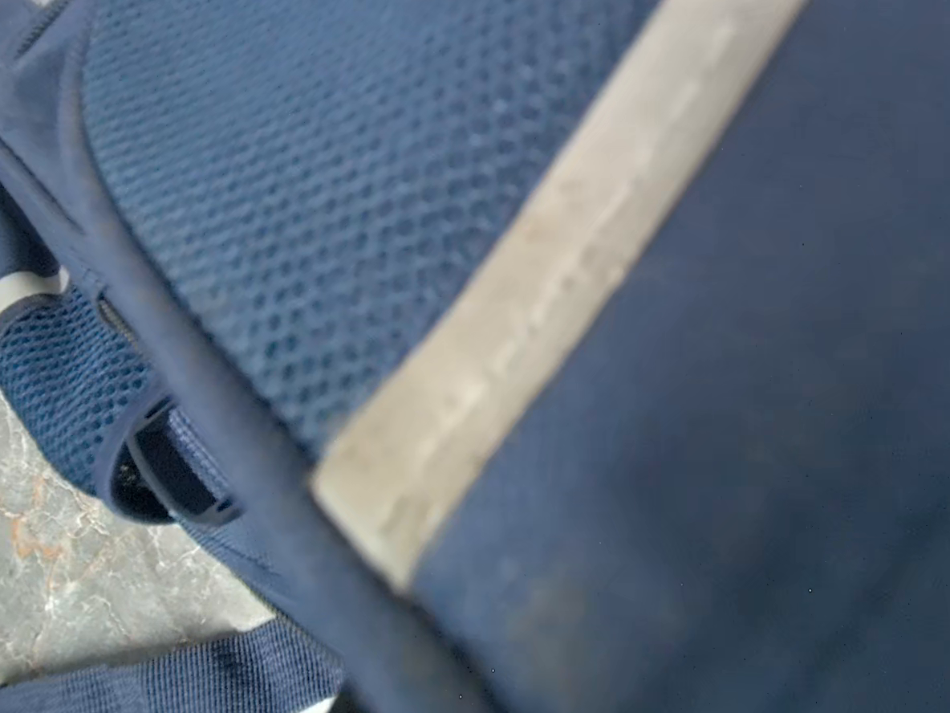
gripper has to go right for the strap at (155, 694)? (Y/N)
N
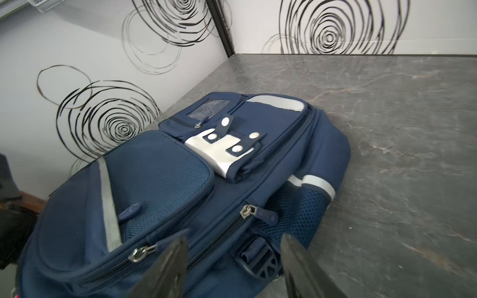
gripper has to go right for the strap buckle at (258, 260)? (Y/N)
Y
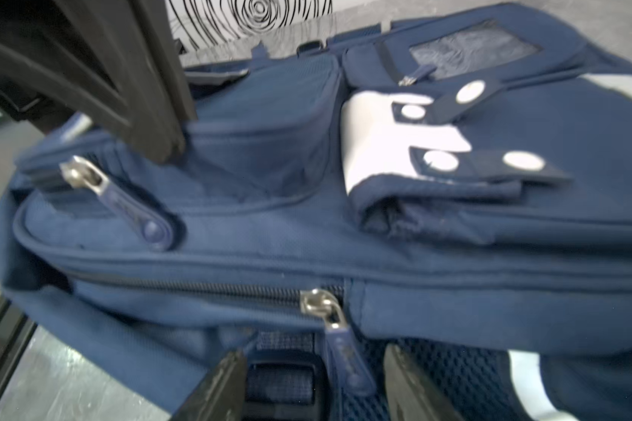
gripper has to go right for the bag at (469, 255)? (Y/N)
Y
